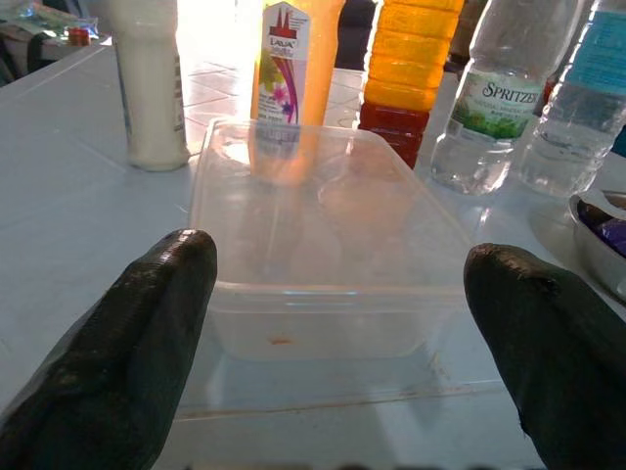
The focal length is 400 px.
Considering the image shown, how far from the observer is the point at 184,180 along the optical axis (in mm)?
289

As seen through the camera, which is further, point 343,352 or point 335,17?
point 335,17

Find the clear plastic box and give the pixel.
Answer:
[324,263]

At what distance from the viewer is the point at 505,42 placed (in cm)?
28.7

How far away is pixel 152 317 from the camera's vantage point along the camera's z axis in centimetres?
6.4

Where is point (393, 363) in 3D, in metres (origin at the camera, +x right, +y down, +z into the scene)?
(0.033, 0.055, 0.170)

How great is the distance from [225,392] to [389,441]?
0.202 ft

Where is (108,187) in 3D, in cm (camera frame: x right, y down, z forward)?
(-14.0, -3.3, 26.6)

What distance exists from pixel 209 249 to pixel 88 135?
0.995 feet

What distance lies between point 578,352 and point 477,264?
0.120 ft

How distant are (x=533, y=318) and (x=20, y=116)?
432mm

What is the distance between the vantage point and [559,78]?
343 millimetres

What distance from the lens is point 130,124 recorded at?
269 millimetres

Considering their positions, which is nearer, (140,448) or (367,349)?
(140,448)

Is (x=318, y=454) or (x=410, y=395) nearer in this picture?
(x=318, y=454)

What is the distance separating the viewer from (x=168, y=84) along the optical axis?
10.33 inches

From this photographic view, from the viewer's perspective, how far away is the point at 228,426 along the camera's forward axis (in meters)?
0.14

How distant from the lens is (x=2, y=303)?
0.17 metres
